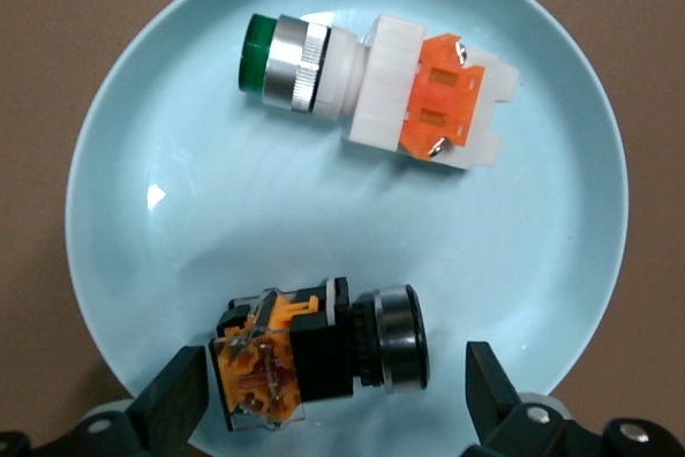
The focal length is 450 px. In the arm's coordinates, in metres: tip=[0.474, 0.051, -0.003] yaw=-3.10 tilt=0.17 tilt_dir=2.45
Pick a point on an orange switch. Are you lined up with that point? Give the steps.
Orange switch: at (323, 356)
Spot straight below the gripper: (340, 354)
Error right in the picture ≈ -0.006 m
Error up in the picture ≈ 0.014 m
Picture right, in the arm's axes = (cos(yaw), sin(yaw)) = (cos(-3.10), sin(-3.10)) = (-0.999, -0.042)
Picture up, in the arm's axes = (-sin(yaw), cos(yaw)) = (0.042, -0.999)
Move = error right × picture right + error up × picture up = -0.006 × (-0.999, -0.042) + 0.014 × (0.042, -0.999) = (0.007, -0.014) m
New position = tip + move = (0.474, 0.051) + (0.007, -0.014) = (0.481, 0.037) m
Distance to move = √(0.007² + (-0.014)²) = 0.016 m
Lined up (within 0.02 m)? 0.016 < 0.02, so yes
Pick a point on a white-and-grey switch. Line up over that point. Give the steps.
White-and-grey switch: at (375, 94)
Spot straight below the gripper: (340, 354)
Error right in the picture ≈ 0.012 m
Error up in the picture ≈ 0.094 m
Picture right, in the arm's axes = (cos(yaw), sin(yaw)) = (cos(-3.10), sin(-3.10)) = (-0.999, -0.042)
Picture up, in the arm's axes = (-sin(yaw), cos(yaw)) = (0.042, -0.999)
Move = error right × picture right + error up × picture up = 0.012 × (-0.999, -0.042) + 0.094 × (0.042, -0.999) = (-0.008, -0.094) m
New position = tip + move = (0.474, 0.051) + (-0.008, -0.094) = (0.466, -0.043) m
Distance to move = √((-0.008)² + (-0.094)²) = 0.094 m
Lined up already (within 0.02 m)? 0.094 ≥ 0.02, so no
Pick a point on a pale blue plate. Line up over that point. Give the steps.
Pale blue plate: at (548, 249)
Spot straight below the gripper: (340, 354)
Error right in the picture ≈ 0.081 m
Error up in the picture ≈ 0.034 m
Picture right, in the arm's axes = (cos(yaw), sin(yaw)) = (cos(-3.10), sin(-3.10)) = (-0.999, -0.042)
Picture up, in the arm's axes = (-sin(yaw), cos(yaw)) = (0.042, -0.999)
Move = error right × picture right + error up × picture up = 0.081 × (-0.999, -0.042) + 0.034 × (0.042, -0.999) = (-0.079, -0.037) m
New position = tip + move = (0.474, 0.051) + (-0.079, -0.037) = (0.395, 0.014) m
Distance to move = √((-0.079)² + (-0.037)²) = 0.087 m
Lined up already (within 0.02 m)? 0.087 ≥ 0.02, so no
